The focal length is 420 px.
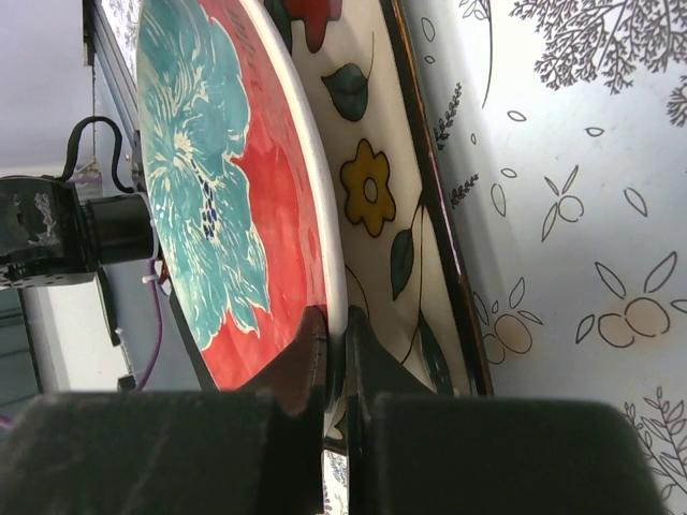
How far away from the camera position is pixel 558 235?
0.369ft

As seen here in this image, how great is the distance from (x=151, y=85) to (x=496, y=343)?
22.1 centimetres

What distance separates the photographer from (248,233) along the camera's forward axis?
8.29 inches

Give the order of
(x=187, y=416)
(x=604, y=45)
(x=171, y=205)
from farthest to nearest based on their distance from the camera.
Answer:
(x=171, y=205) > (x=604, y=45) > (x=187, y=416)

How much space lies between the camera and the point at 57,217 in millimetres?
326

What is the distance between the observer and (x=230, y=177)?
21.1 centimetres

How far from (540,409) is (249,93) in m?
0.170

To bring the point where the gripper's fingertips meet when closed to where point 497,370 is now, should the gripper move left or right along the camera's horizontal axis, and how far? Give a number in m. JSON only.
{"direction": "right", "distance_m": 0.051}

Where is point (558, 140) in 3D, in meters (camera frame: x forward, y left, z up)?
(0.108, -0.056, 0.032)

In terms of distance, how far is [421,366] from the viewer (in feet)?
0.476

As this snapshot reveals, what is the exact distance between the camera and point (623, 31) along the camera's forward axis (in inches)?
3.67

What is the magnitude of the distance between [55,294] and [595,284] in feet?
8.374

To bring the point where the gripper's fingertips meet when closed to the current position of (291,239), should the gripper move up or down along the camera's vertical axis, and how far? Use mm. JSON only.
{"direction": "up", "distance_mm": 29}

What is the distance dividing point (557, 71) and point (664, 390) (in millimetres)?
82

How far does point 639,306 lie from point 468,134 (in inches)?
2.60

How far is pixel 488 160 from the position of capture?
0.409ft

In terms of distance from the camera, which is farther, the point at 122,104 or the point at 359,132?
the point at 122,104

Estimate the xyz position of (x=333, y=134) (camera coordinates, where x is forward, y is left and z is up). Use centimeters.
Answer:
(16.3, 0.4, 4.9)

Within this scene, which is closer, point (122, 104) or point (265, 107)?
point (265, 107)

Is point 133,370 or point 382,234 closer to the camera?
point 382,234

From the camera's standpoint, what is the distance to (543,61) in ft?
0.353

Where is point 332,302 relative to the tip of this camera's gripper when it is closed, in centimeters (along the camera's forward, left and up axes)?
(-3.6, 0.2, 0.8)

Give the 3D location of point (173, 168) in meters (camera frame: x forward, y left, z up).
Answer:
(0.249, 0.101, 0.055)

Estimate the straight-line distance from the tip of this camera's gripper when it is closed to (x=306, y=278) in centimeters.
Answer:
3.1

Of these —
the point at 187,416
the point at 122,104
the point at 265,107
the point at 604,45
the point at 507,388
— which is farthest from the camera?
the point at 122,104

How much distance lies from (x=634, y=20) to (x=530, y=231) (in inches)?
2.08

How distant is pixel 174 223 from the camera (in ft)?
0.862
